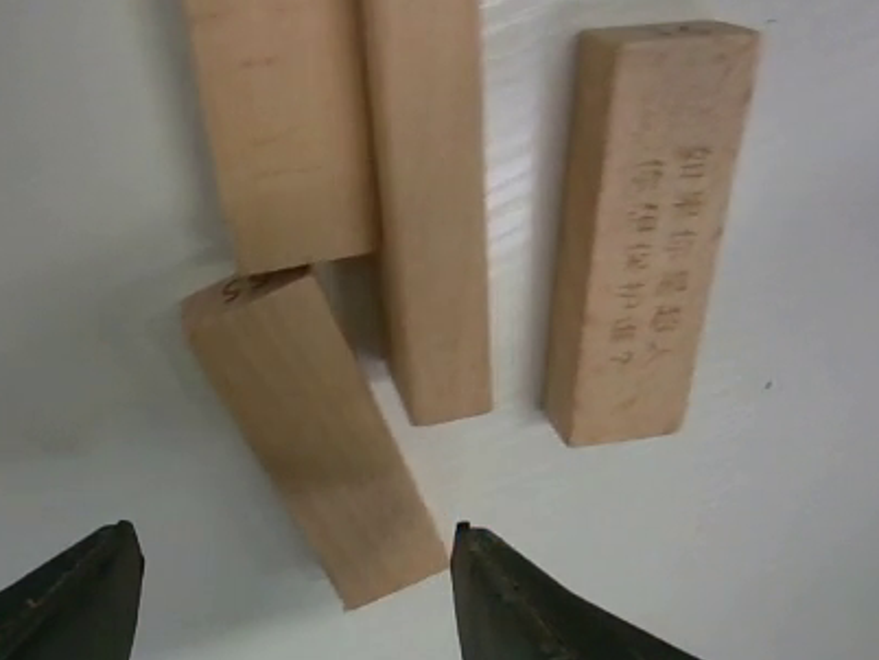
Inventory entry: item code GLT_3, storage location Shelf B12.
**the tilted block near (309, 438) how wide
[inches] Just the number.**
1.0

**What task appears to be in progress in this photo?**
A gripper appears to be positioned to pick up one of the wooden blocks from a white surface.

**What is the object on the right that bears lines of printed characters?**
A rectangular wooden block

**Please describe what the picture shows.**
Four rectangular wooden blocks lie on a white surface, one of them bearing printed characters, with the two dark fingers of a gripper visible at the bottom edge.

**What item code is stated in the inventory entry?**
GLT_3

